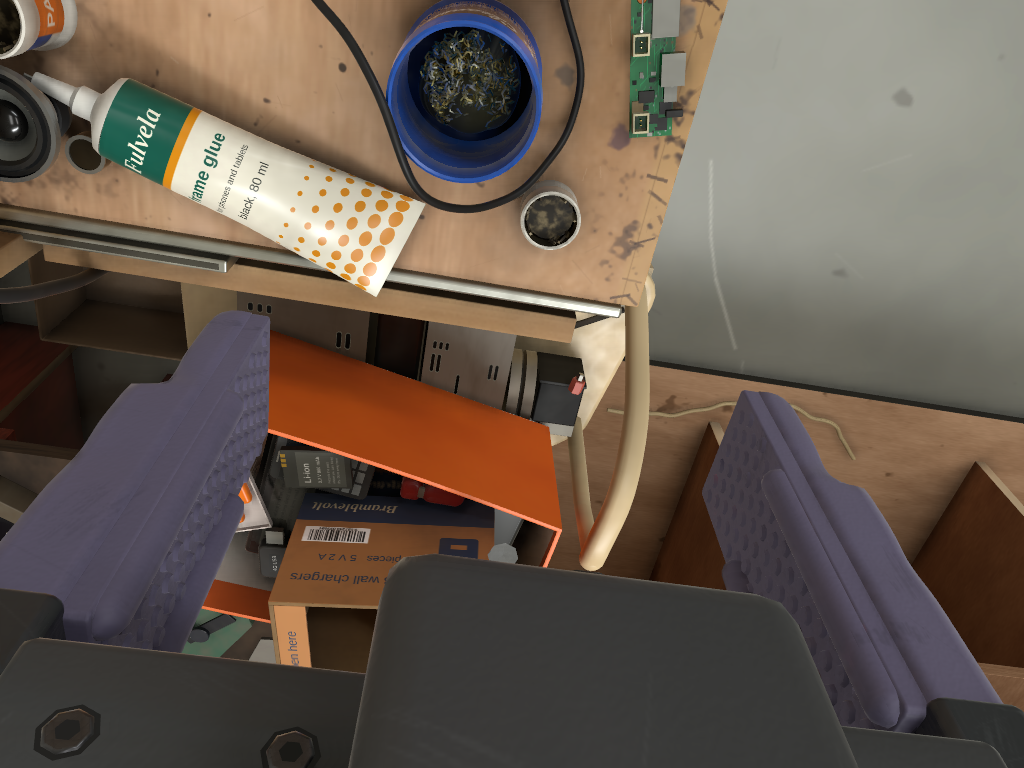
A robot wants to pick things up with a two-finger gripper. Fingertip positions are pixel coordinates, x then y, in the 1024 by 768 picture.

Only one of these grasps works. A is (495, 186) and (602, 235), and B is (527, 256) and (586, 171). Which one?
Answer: B

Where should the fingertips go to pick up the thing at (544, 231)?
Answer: [[502, 245], [599, 175]]

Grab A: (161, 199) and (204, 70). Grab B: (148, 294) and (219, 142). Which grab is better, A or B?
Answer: A

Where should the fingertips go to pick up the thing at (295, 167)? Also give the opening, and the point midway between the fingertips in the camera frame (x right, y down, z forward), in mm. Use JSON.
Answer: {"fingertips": [[236, 258], [300, 98]], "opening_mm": 84, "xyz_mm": [-112, -92, 346]}

